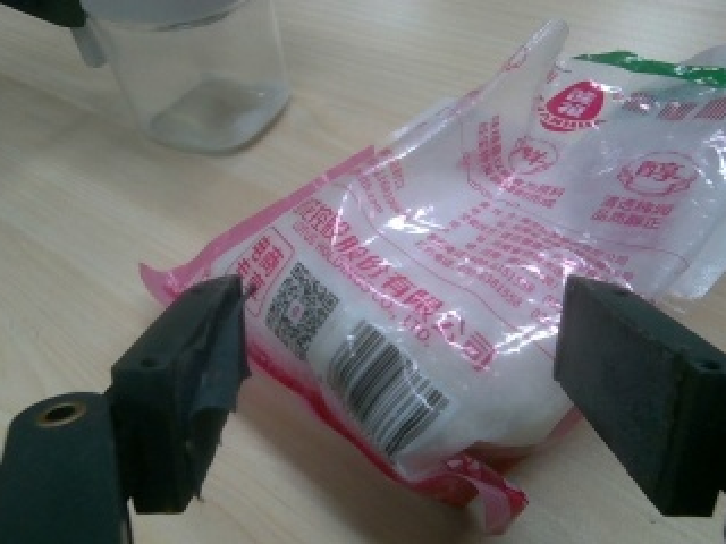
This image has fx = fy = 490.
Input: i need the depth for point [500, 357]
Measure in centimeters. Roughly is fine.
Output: 12 centimeters, roughly.
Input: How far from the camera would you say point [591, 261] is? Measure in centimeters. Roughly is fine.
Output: Maybe 13 centimeters.
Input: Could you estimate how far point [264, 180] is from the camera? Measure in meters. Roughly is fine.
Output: Roughly 0.24 meters.
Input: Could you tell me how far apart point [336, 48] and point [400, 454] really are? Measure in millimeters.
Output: 280 millimeters or so.
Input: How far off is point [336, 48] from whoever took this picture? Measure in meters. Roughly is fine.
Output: It's 0.32 meters away.
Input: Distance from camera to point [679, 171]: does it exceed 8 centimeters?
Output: Yes
